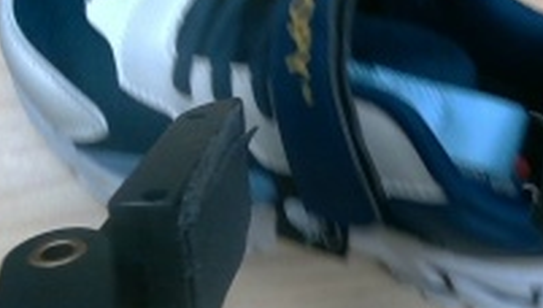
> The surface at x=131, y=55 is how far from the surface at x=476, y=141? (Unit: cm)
About 10 cm.
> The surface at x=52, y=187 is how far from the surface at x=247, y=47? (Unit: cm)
About 10 cm.
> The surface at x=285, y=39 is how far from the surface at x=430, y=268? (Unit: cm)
About 8 cm.
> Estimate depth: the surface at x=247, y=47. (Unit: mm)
About 164 mm.
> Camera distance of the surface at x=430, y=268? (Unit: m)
About 0.17 m.
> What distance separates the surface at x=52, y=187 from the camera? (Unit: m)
About 0.22 m.
